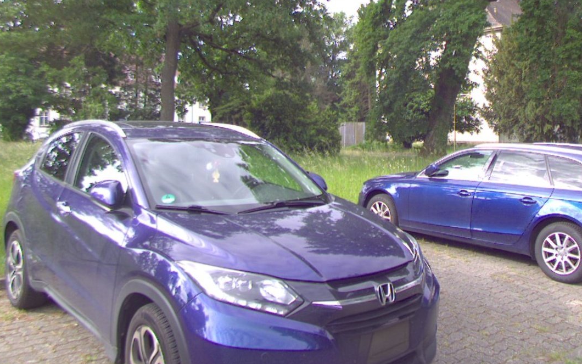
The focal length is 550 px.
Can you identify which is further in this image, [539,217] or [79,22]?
[79,22]

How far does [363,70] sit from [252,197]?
2716 centimetres

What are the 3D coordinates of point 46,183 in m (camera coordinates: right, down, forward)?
(-1.87, 0.00, 4.42)

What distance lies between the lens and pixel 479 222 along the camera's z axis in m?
6.58

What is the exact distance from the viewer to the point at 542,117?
38092 millimetres

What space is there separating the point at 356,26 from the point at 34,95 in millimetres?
26360

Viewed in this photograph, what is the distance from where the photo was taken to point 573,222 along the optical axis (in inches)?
221

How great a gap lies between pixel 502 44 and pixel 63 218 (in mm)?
44562

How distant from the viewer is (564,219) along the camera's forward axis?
5.79 metres

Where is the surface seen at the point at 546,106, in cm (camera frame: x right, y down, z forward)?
(1845, -520, 3754)

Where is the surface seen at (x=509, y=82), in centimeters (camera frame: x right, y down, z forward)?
(1651, -723, 3940)

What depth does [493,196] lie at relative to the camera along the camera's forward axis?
6.43 metres

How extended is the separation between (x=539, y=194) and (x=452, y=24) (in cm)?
1559

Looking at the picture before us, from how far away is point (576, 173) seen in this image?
19.7 ft

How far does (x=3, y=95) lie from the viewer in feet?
138

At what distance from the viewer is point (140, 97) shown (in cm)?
4345

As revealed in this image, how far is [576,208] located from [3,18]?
46.3 metres

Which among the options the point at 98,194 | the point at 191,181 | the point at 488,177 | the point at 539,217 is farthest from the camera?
the point at 488,177

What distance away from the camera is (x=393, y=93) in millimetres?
22491

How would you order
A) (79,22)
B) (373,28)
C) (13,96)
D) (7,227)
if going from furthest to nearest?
(13,96), (373,28), (79,22), (7,227)

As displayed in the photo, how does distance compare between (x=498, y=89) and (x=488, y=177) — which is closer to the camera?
(x=488, y=177)

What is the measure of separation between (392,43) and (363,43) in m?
4.58
